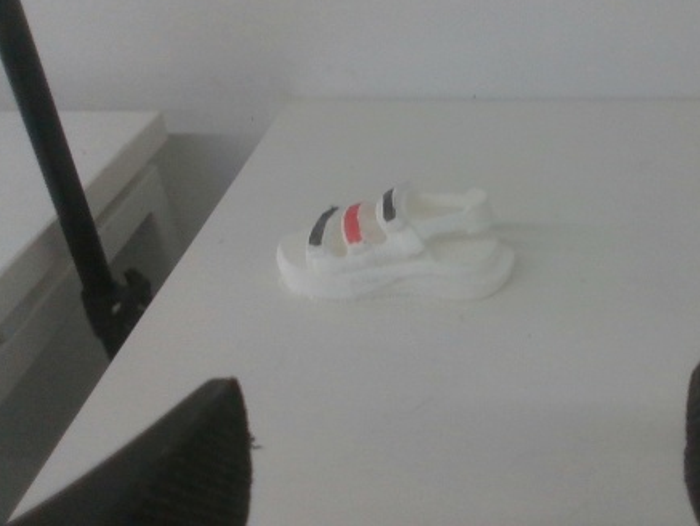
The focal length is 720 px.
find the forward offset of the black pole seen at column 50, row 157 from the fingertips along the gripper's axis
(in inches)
About 12.6 inches along the axis.
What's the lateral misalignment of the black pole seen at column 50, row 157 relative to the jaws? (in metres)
I'd say 0.239 metres to the left.
